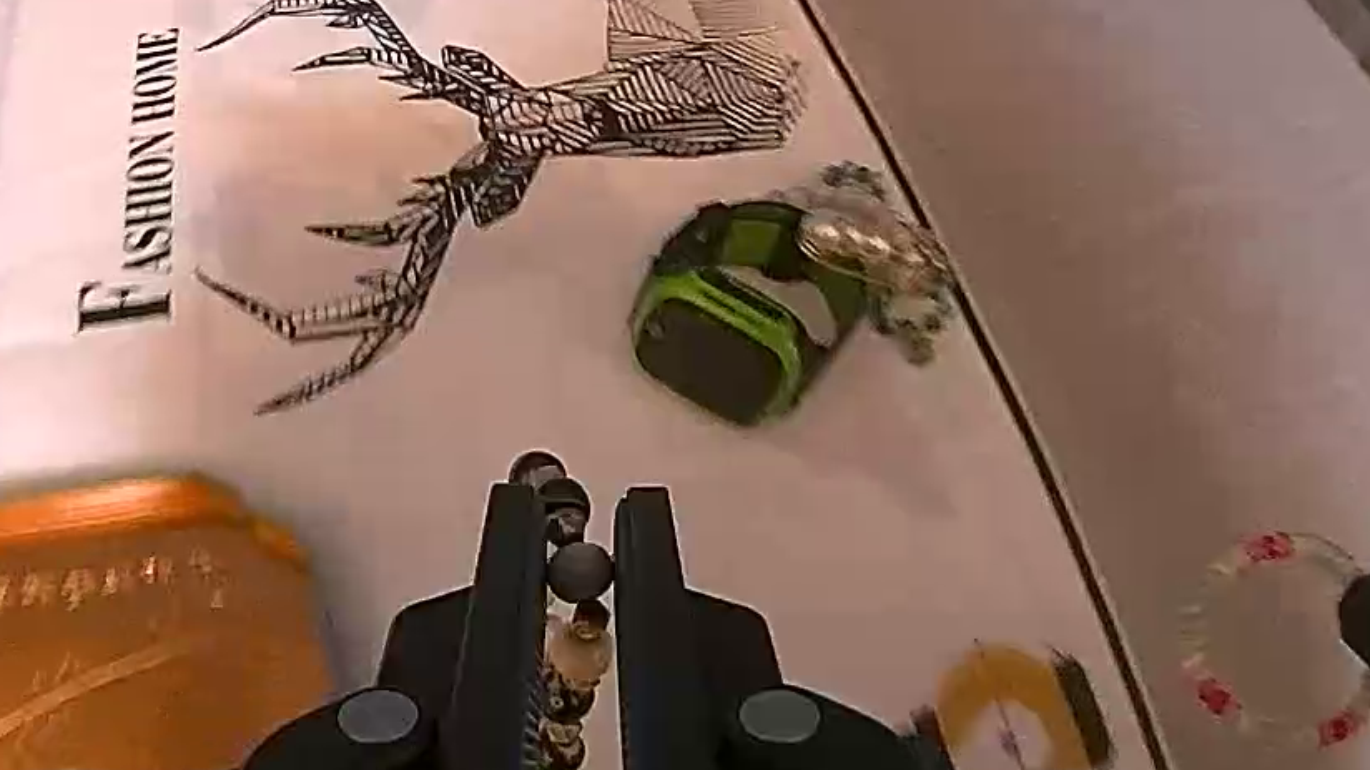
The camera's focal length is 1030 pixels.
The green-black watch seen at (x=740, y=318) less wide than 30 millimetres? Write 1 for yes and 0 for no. 0
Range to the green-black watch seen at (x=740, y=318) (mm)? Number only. 257
